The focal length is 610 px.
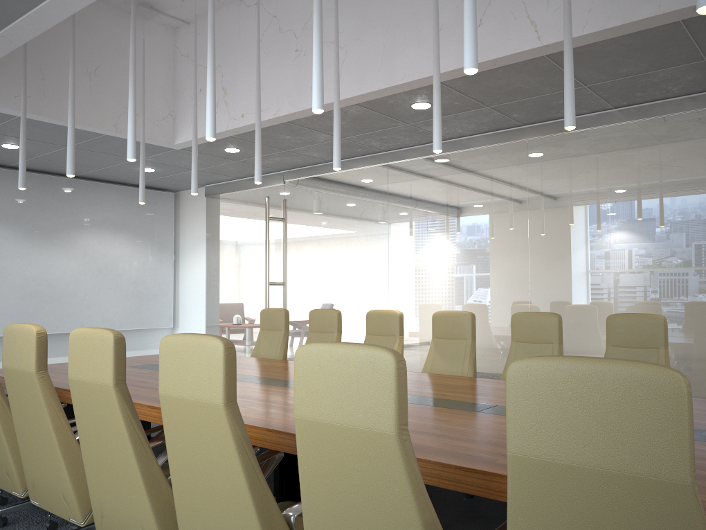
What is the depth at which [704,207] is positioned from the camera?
5.96m

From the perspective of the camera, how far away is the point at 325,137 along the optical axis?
25.0 feet

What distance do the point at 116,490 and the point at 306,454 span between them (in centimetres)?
147

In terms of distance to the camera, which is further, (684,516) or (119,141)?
(119,141)

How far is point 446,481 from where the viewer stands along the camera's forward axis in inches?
95.4

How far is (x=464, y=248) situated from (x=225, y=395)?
18.5ft

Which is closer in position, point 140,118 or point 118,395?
point 118,395

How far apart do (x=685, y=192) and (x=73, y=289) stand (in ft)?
28.5

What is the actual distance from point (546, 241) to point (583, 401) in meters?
5.74

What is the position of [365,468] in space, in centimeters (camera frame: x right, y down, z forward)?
(4, 64, 194)

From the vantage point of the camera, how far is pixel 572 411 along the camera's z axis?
150 cm

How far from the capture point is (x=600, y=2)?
178 inches

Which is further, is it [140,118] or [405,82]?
[140,118]

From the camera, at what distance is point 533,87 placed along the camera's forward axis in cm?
580

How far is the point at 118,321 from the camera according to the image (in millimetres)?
10415

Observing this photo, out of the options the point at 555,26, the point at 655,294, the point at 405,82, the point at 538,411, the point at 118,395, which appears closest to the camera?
the point at 538,411

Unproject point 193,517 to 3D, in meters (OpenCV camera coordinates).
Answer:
(-0.69, 1.09, 2.66)

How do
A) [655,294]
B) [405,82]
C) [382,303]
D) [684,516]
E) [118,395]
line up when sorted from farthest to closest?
[382,303] > [655,294] > [405,82] > [118,395] > [684,516]

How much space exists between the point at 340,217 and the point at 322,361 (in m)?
6.96

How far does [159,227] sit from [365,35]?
256 inches

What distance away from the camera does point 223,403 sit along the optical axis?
2.35m

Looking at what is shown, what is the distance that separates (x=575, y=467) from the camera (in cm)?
149

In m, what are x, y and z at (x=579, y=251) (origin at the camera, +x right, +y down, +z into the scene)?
(2.48, -0.14, 6.71)
